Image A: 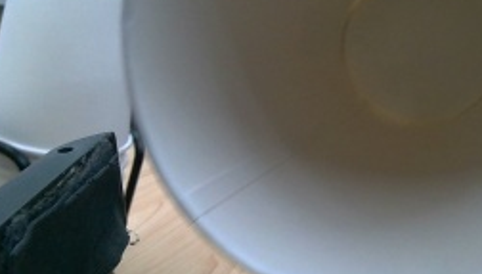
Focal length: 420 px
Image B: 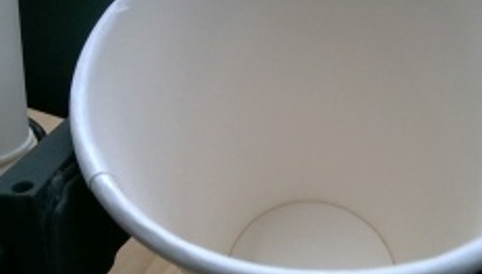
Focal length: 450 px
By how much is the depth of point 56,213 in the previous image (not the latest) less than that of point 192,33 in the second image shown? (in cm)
2.5 centimetres
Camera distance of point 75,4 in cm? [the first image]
roughly 22.7 centimetres
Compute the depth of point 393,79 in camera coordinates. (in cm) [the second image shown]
roughly 9.8 centimetres
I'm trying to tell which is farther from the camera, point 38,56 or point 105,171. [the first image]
point 38,56
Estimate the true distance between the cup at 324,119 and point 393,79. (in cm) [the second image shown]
roughly 2.2 centimetres
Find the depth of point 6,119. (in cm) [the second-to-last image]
roughly 23.5 centimetres
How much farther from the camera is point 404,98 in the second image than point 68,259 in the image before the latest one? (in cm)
2.2 centimetres
